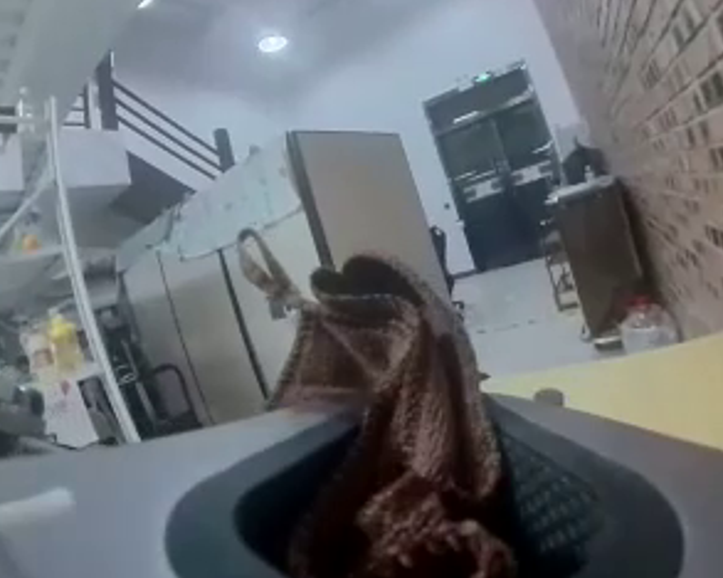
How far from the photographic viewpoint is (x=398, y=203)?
2314 millimetres

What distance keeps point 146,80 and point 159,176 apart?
5.329ft

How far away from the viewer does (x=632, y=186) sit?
1.678 metres

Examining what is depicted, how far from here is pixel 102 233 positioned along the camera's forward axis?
4.243 metres

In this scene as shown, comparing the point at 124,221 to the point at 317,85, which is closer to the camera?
the point at 124,221

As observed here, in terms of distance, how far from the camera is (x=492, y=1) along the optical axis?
4.309m

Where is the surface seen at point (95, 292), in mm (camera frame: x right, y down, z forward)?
(-3069, 152, 4039)

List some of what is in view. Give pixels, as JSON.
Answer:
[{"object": "cloth", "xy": [396, 433]}]

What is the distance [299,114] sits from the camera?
631.0cm

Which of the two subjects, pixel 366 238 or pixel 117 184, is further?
pixel 117 184

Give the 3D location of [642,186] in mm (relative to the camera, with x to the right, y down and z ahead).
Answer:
(1288, -429, 1363)

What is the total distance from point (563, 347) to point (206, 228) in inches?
103.20

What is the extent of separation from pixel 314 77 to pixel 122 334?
5077mm

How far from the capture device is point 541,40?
4.139 meters

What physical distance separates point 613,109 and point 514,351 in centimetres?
193.6

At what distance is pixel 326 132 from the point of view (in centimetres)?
197.0

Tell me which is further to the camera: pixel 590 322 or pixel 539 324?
pixel 539 324

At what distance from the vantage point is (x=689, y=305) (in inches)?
41.40
